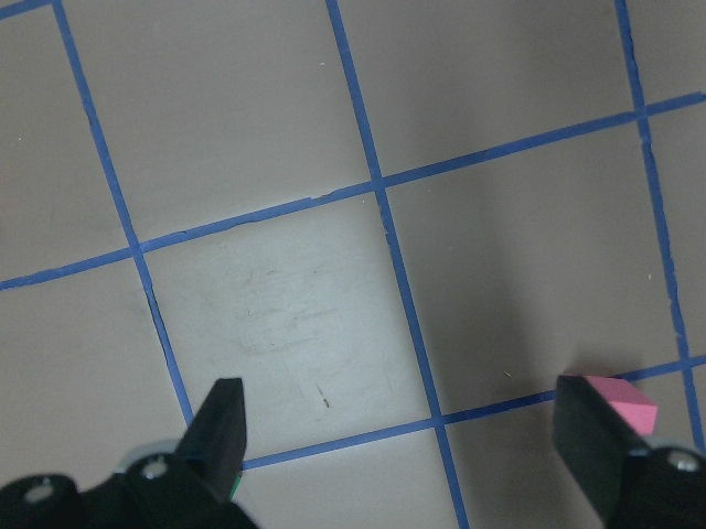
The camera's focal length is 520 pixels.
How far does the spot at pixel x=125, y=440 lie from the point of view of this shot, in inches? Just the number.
20.3
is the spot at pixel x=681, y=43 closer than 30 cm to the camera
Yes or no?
no
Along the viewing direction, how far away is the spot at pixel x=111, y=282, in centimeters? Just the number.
49.4
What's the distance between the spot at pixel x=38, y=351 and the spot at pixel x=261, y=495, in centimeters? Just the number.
26.4
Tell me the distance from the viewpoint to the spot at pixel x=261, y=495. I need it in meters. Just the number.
0.521
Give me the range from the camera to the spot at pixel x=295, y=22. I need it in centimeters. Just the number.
45.3
